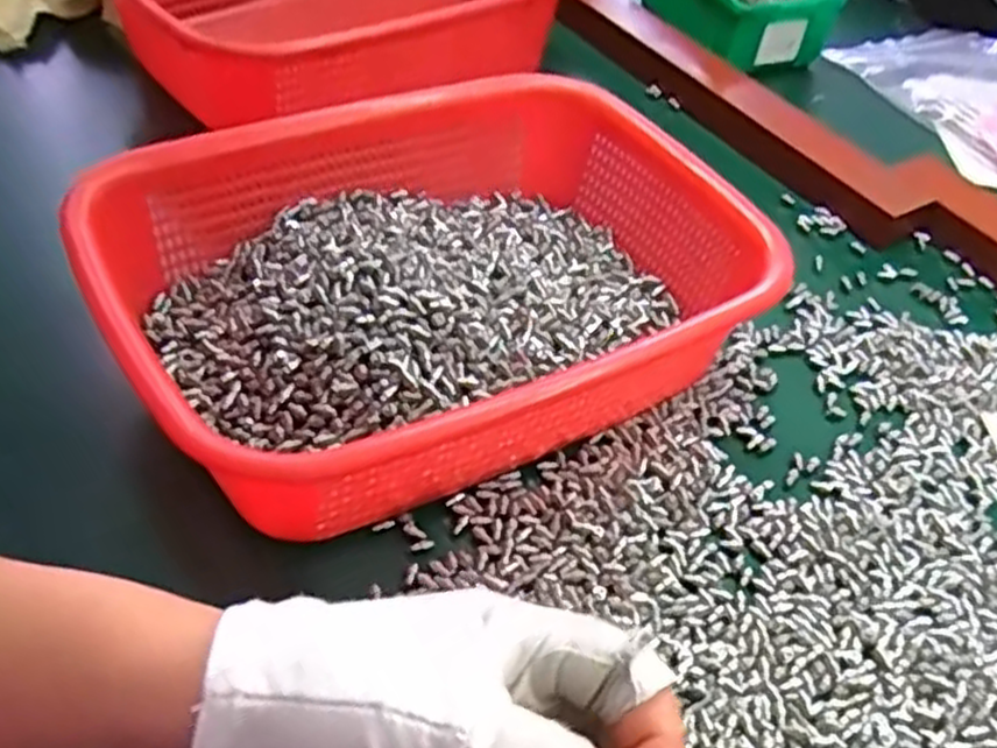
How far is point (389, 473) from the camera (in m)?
0.37
